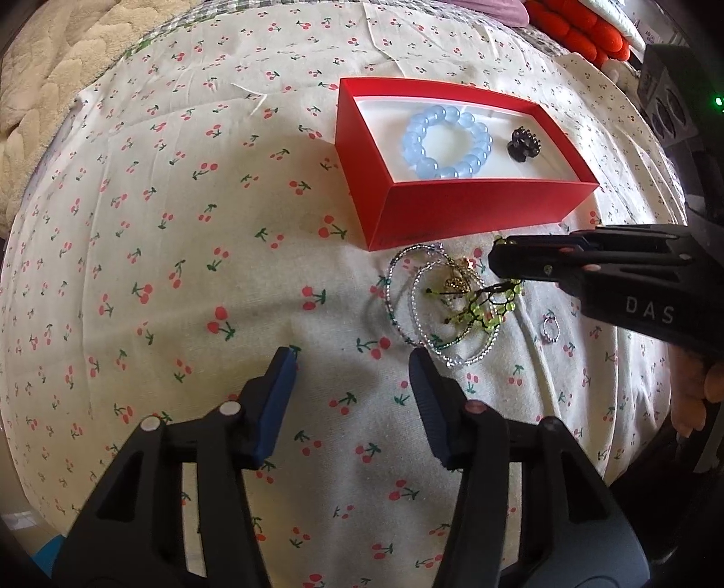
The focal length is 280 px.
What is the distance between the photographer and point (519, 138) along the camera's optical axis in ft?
0.494

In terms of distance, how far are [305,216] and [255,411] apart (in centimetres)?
10.5

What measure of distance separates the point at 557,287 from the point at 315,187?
18.7 cm

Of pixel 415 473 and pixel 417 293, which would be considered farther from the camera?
pixel 417 293

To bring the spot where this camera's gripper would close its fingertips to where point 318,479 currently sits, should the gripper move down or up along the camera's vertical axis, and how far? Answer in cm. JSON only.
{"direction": "down", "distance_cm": 5.9}

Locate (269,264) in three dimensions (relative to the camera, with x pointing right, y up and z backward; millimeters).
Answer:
(-40, 10, -135)

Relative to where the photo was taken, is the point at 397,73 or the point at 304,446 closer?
the point at 304,446

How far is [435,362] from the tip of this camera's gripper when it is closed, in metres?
0.047

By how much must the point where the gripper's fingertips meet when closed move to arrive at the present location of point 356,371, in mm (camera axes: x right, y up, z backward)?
(4, -7, -1)

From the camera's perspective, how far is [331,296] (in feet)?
0.455

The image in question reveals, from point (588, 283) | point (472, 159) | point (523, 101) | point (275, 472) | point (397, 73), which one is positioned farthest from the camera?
point (397, 73)

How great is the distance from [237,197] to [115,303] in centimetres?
10.5

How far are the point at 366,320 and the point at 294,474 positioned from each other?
0.087 m

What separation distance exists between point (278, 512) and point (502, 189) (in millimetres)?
200

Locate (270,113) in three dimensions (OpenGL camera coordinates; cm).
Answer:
(-6.0, 13.0, -17.6)

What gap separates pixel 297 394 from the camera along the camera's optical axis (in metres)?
0.123

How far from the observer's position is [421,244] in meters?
0.162

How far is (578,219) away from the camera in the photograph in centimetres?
18.7

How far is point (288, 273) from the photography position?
136mm

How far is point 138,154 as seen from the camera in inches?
6.36

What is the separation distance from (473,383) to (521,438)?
0.078 m

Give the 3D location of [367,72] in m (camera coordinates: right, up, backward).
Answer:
(0.017, 0.211, -0.217)

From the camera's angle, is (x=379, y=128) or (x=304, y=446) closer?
(x=304, y=446)

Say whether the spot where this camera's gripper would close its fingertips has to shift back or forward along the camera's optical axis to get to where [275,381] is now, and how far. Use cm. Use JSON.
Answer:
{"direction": "back", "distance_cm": 4.0}

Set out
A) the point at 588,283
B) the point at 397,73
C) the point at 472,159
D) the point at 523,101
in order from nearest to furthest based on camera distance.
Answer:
the point at 588,283 → the point at 472,159 → the point at 523,101 → the point at 397,73

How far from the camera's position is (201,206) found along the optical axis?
150mm

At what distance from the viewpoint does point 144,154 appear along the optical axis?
0.161m
